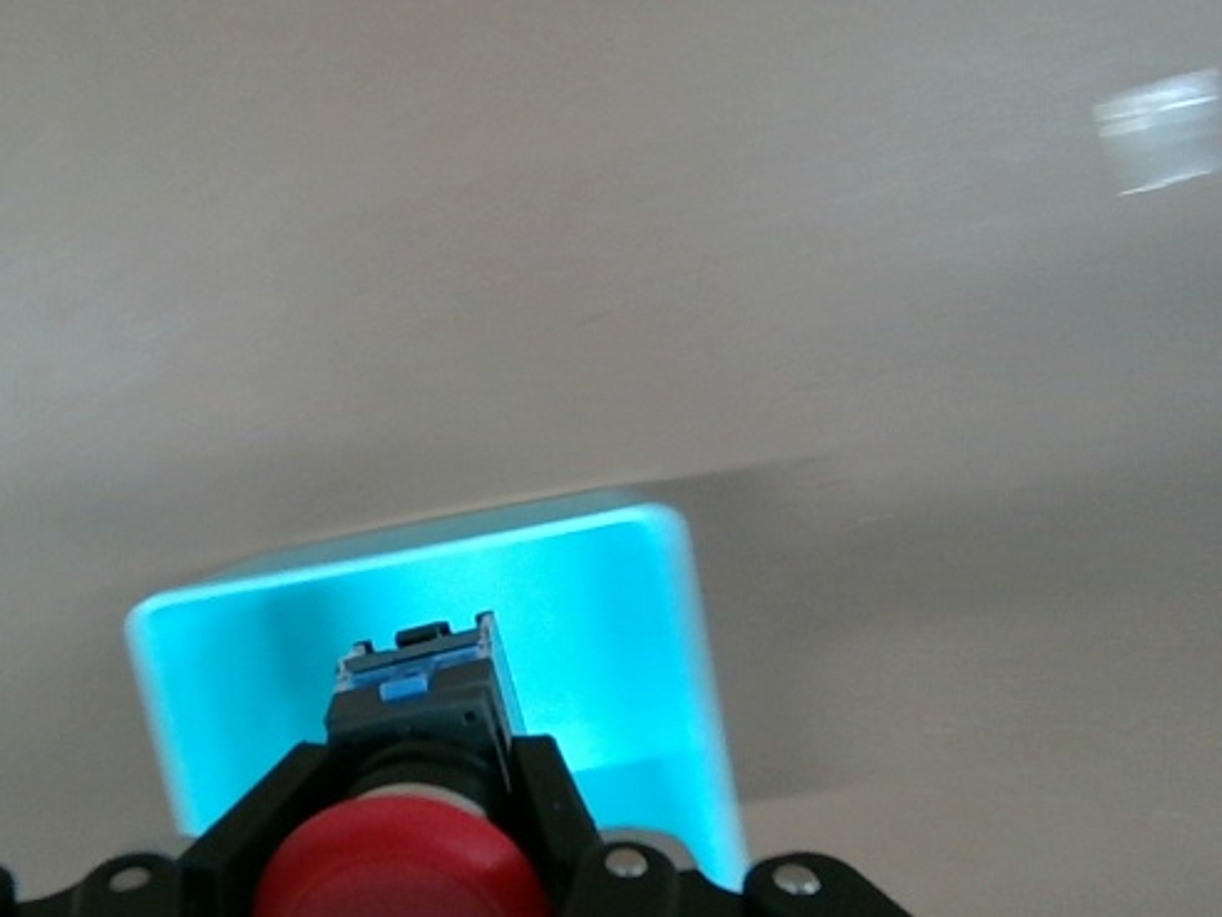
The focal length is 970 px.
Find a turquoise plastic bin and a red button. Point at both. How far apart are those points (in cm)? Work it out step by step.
Turquoise plastic bin: pixel (584, 575), depth ≈ 30.9 cm
Red button: pixel (396, 903), depth ≈ 11.6 cm
Difference across the image ≈ 4.4 cm
Depth difference = 30.9 − 11.6 = 19.3 cm
Total distance = √(difference across the image² + depth difference²) = √(4.4² + 19.3²) = 19.8 cm
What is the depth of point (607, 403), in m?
0.304
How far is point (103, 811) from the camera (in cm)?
33.6
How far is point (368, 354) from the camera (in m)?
0.309
